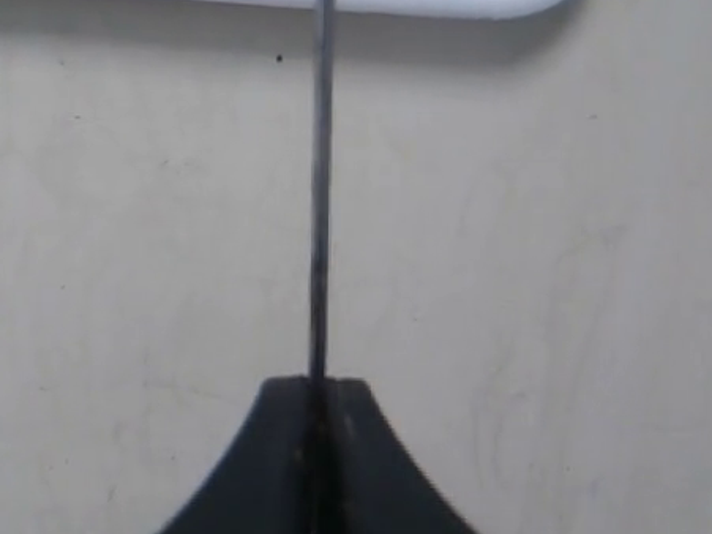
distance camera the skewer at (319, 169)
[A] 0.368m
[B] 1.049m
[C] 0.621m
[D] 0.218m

D

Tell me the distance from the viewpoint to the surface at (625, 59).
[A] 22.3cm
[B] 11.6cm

A

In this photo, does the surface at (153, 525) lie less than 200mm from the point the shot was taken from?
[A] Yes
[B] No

B

